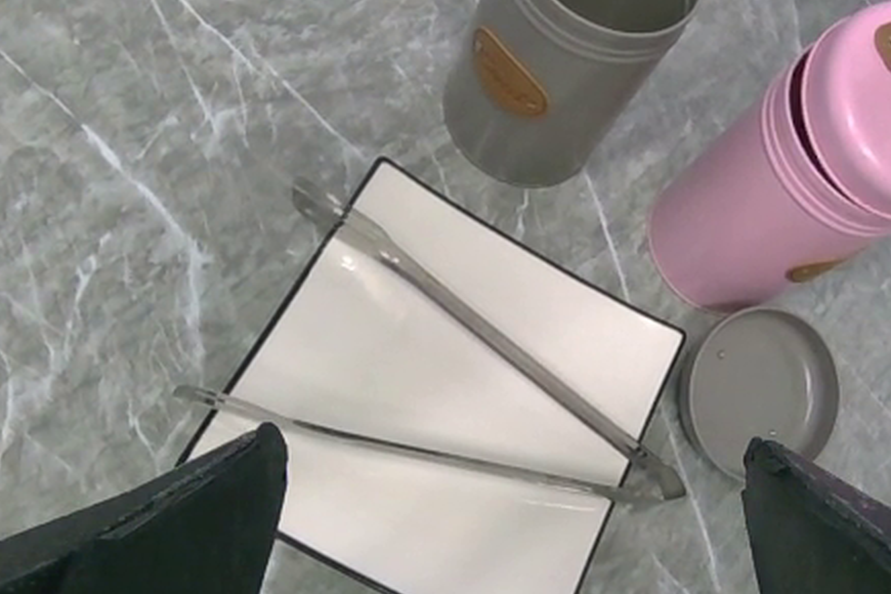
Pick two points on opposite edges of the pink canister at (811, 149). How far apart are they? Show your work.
Physical size ≈ 9.9 cm
Endpoints: (776, 80), (861, 246)
Size in the image = √((861 − 776)² + (246 − 80)²) = 186 px
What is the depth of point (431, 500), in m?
0.432
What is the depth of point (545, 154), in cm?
48.6
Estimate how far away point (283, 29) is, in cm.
49.5
